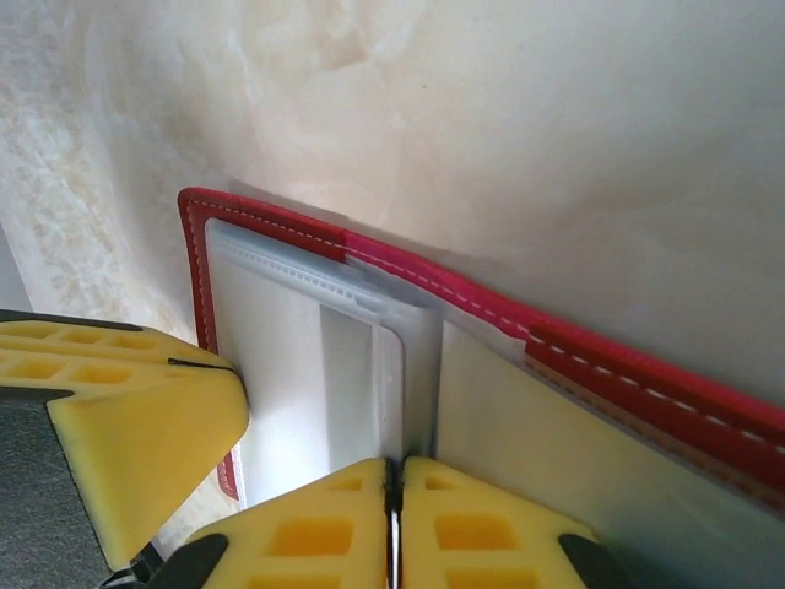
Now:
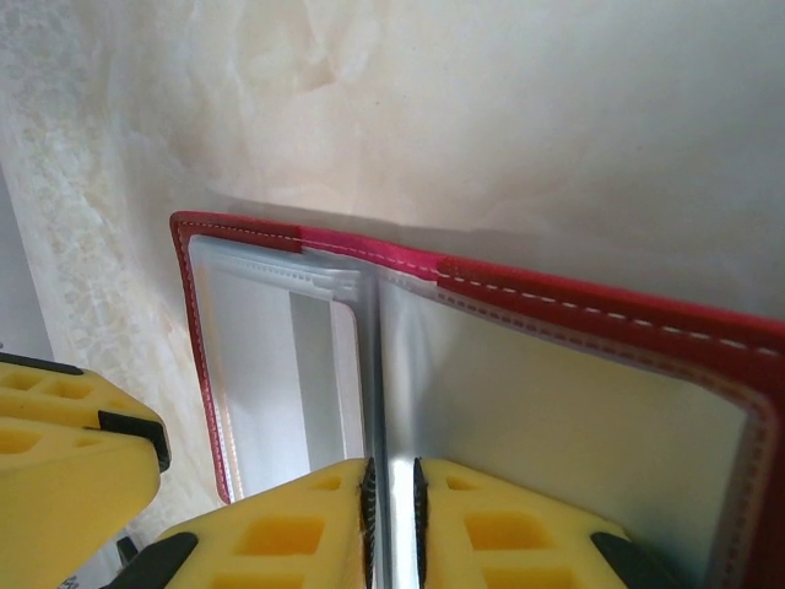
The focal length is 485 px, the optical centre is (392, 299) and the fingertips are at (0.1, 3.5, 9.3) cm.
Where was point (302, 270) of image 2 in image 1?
[343, 285]
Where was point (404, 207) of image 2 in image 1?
[459, 216]
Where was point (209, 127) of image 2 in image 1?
[207, 109]
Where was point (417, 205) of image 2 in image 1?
[478, 215]
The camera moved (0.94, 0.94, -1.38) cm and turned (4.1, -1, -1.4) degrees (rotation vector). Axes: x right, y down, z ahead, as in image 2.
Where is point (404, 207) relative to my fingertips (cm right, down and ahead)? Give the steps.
Match in image 1: (459, 216)
Lens distortion: small
With the camera's turn undone = (459, 216) rotated by (-4.1, 1, 1.4) degrees = (469, 253)
Disparity in x = 469 − 404 = 65 px
Pixels from centre = 469 − 392 = 77 px
Depth = (focal length × move right − pixels from centre × move ahead) ÷ disparity = (485 × 0.94 − 77 × (-1.38)) ÷ 65 = (455.9 − (-106.26)) ÷ 65 = 562.16 ÷ 65 = 8.6 cm
Right of the camera = (x − centre x) × depth ÷ focal length = (404 − 392) × 8.6 ÷ 485 = 0.2 cm
Down from the camera = (y − centre y) × depth ÷ focal length = (207 − 299) × 8.6 ÷ 485 = -1.6 cm
Offset = (right, down, depth) − fingertips = (0.2, -1.6, 8.6) − (0.1, 3.5, 9.3) = (0.1, -5.1, -0.7) cm
Between the fingers? no
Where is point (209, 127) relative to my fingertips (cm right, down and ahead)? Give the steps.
Match in image 1: (207, 109)
Lens distortion: small
With the camera's turn undone = (207, 109) rotated by (-4.1, 1, 1.4) degrees = (225, 145)
Disparity in y = 145 − 127 = 18 px
Pixels from centre = 145 − 299 = -154 px
Depth = (focal length × move down − pixels from centre × move ahead) ÷ disparity = (485 × 0.94 − (-154) × (-1.38)) ÷ 18 = (455.9 − 212.52) ÷ 18 = 243.38 ÷ 18 = 13.5 cm
Right of the camera ≈ -5.2 cm
Down from the camera ≈ -4.9 cm
Offset = (right, down, depth) − fingertips = (-5.2, -4.9, 13.5) − (0.1, 3.5, 9.3) = (-5.3, -8.4, 4.2) cm
Between the fingers? no
